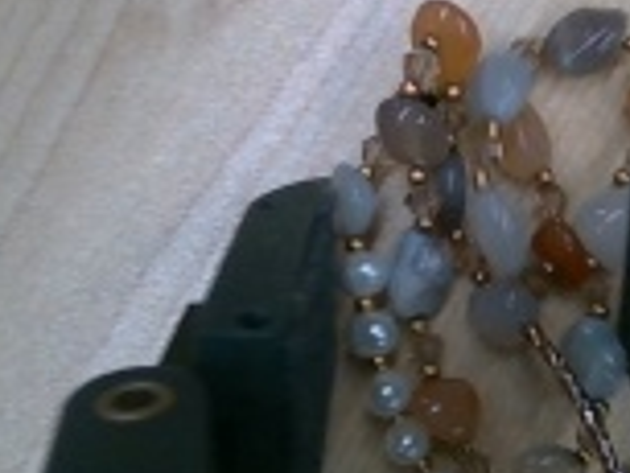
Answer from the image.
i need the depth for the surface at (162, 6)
11.5 centimetres.
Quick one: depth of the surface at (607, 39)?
10.8 centimetres.
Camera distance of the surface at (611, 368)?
10.8 centimetres.
